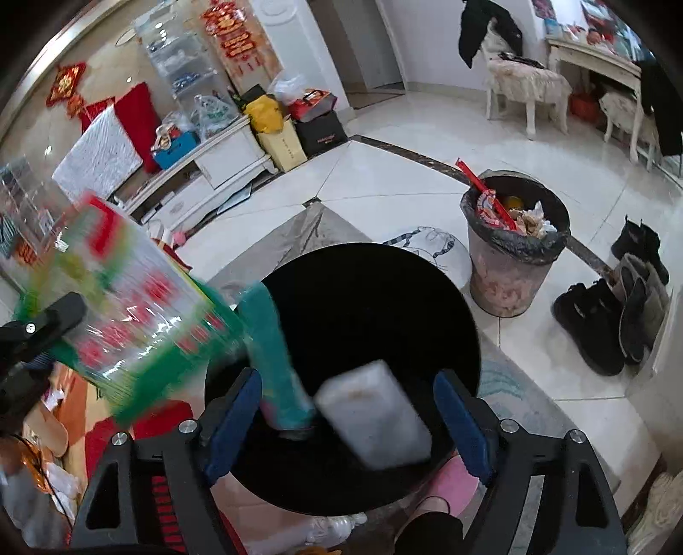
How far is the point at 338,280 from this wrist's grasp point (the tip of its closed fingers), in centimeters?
12.1

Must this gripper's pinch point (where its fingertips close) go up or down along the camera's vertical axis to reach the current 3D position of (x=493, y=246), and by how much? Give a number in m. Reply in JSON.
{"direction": "up", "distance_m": 0.142}

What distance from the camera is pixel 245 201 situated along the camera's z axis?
1523 mm

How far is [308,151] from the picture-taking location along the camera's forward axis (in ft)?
5.247

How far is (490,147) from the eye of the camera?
112.7cm

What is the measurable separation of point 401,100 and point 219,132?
190.6 centimetres

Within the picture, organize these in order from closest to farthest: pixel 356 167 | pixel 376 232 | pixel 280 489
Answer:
pixel 280 489 → pixel 376 232 → pixel 356 167

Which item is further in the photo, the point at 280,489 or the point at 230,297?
the point at 230,297

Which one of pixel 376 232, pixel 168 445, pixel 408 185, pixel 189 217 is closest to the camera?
pixel 168 445

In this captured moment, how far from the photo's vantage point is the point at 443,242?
0.602m

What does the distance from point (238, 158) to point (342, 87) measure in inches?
46.18

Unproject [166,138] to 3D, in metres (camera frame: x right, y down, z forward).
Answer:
(-1.101, -1.025, 1.115)

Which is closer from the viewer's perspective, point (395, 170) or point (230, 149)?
point (395, 170)

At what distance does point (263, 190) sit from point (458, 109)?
5.606 ft

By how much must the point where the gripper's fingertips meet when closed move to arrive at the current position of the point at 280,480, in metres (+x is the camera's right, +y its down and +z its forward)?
(-0.047, 0.092, 0.027)

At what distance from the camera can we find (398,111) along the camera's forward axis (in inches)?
72.53

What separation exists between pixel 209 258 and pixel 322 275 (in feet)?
4.111

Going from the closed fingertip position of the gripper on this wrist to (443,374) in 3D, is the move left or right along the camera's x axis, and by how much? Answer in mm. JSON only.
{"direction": "right", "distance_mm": 41}

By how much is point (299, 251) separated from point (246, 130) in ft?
3.412

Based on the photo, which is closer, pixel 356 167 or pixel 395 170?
pixel 395 170

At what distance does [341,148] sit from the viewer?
1.564 m

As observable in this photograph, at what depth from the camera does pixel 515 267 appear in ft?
1.427

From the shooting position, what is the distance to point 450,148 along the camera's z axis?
3.948 ft

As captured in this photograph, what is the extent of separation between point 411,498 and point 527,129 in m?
1.891

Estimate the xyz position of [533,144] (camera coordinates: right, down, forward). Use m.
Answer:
(1.133, -0.947, 1.053)

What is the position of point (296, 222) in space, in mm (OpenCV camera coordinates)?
(-218, -369, 1156)

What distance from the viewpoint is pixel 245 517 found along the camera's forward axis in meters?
0.239
